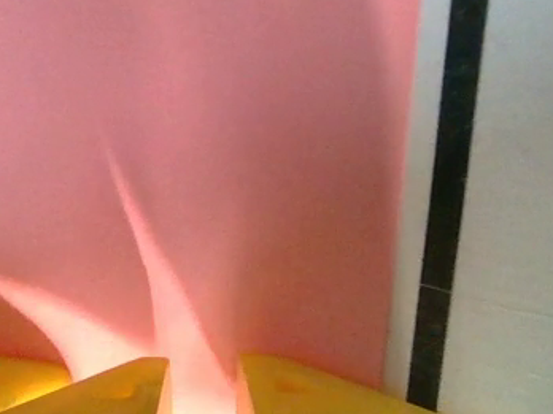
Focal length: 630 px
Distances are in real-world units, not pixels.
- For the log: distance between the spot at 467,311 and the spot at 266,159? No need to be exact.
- About 3 centimeters, straight-line.
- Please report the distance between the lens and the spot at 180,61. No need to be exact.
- It's 9 centimeters away.
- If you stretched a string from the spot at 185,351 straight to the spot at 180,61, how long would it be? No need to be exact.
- About 5 centimeters.
